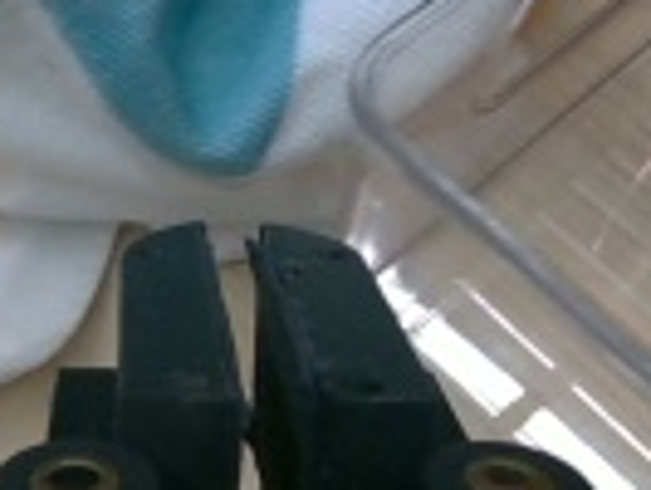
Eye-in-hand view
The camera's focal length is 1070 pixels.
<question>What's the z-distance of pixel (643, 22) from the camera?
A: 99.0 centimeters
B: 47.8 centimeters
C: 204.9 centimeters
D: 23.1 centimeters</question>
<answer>D: 23.1 centimeters</answer>
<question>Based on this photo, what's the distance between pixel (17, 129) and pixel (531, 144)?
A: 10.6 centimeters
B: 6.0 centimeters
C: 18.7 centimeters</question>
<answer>A: 10.6 centimeters</answer>
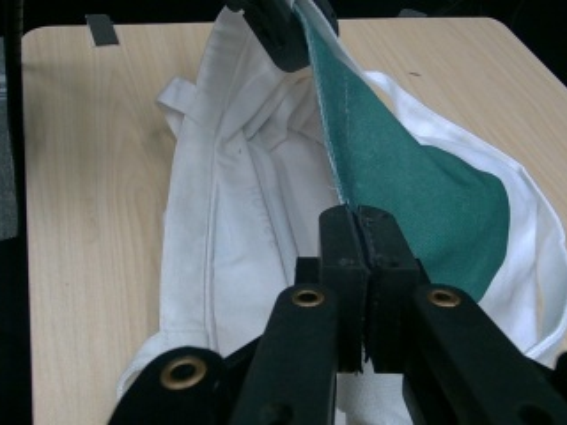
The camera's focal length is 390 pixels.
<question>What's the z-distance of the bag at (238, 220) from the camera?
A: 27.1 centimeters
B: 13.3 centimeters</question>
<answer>A: 27.1 centimeters</answer>
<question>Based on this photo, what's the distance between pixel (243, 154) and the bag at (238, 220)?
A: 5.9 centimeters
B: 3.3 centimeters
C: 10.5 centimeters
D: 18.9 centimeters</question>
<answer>A: 5.9 centimeters</answer>
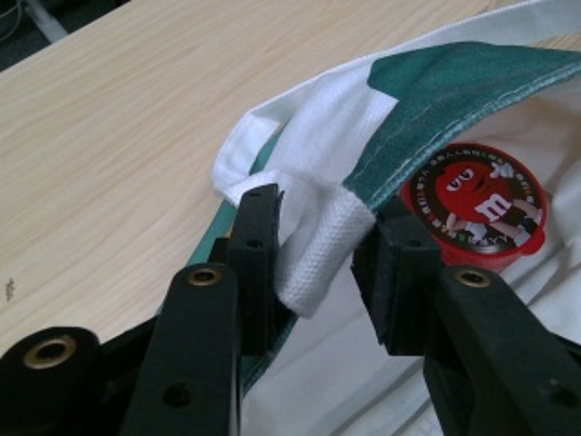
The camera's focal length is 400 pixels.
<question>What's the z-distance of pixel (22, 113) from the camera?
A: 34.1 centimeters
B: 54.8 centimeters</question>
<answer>A: 34.1 centimeters</answer>
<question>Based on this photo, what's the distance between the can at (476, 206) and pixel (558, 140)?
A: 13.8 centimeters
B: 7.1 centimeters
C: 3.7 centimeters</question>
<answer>A: 13.8 centimeters</answer>
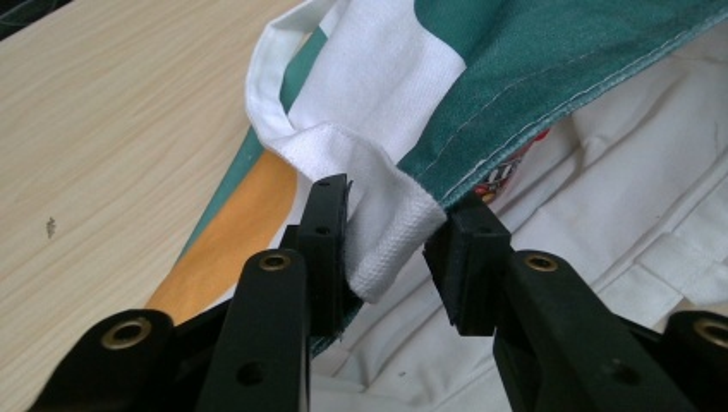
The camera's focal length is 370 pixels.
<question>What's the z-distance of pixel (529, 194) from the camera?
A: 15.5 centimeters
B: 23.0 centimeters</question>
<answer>B: 23.0 centimeters</answer>
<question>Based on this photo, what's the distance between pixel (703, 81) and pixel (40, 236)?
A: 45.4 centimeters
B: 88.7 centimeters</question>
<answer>A: 45.4 centimeters</answer>
